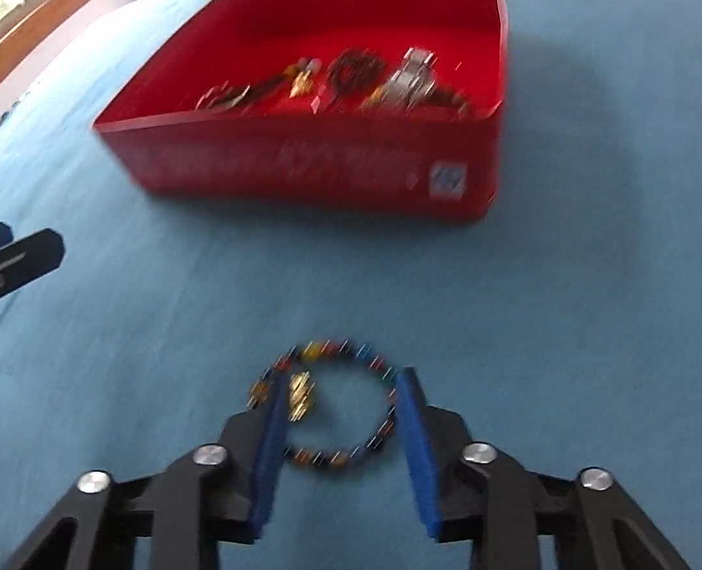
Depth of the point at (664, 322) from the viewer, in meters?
0.151

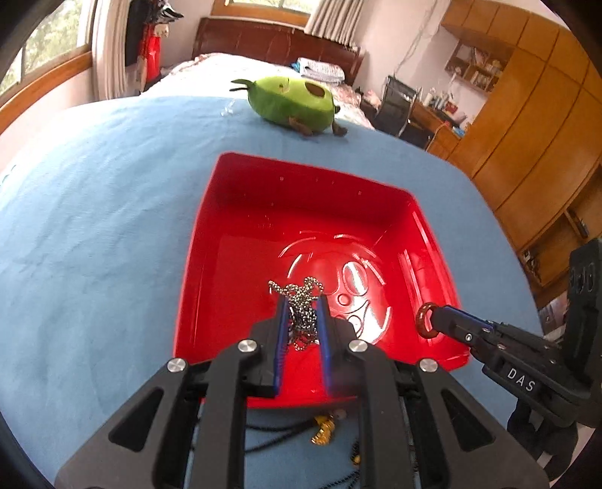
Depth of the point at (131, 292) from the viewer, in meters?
0.174

